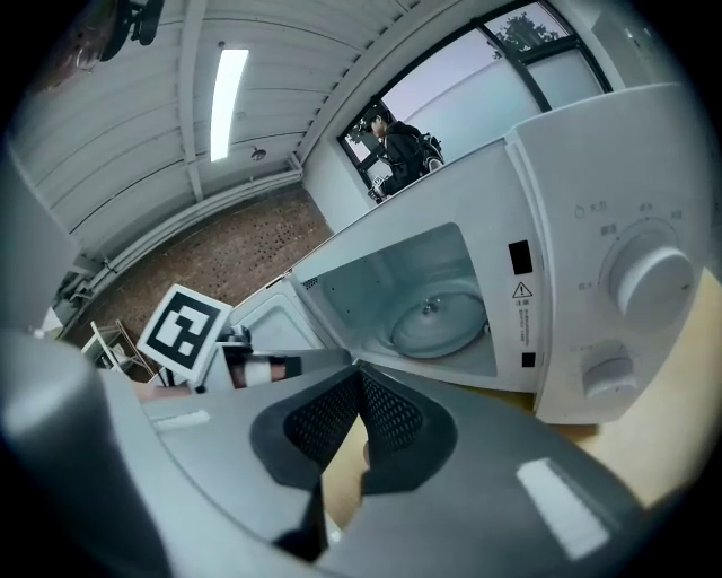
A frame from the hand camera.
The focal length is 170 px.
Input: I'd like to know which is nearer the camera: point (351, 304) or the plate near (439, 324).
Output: The plate near (439, 324)
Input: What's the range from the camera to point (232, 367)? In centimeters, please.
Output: Around 10.8 centimeters
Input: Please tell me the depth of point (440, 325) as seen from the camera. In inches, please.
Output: Around 10.5 inches
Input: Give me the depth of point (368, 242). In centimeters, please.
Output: Around 15.2 centimeters
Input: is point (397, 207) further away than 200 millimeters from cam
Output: No
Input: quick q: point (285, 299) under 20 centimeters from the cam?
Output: No
